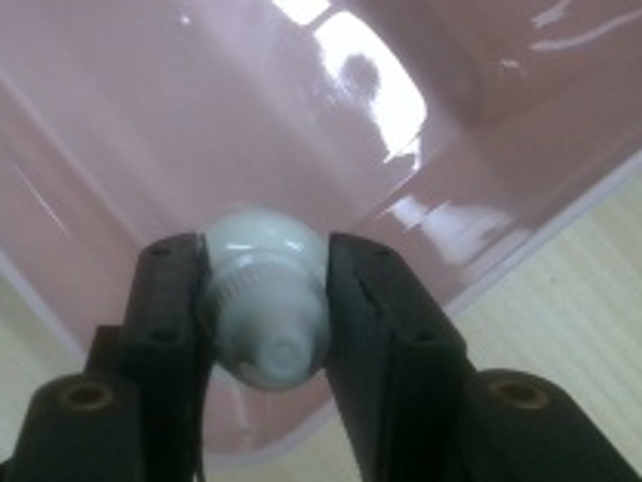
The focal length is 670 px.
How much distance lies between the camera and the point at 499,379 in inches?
3.02

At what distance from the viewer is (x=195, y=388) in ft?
0.257

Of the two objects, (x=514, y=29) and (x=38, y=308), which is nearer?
(x=38, y=308)

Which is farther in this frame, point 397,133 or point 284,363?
point 397,133

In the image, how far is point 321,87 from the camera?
257 millimetres

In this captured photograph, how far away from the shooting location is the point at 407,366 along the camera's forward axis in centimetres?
7.5

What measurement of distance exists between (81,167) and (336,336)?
0.183 m

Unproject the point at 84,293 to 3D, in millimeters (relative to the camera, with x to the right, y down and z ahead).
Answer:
(-59, 13, 160)

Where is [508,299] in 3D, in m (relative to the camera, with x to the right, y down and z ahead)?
(0.072, 0.023, 0.279)

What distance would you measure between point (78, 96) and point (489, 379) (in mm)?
211

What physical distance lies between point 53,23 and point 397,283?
20.5cm

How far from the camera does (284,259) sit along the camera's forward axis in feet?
0.326

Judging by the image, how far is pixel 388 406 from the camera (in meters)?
0.076

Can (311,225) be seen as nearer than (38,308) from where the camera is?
No

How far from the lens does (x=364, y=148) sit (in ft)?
0.859

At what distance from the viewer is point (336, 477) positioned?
0.277 metres

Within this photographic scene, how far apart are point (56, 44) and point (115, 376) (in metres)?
0.206
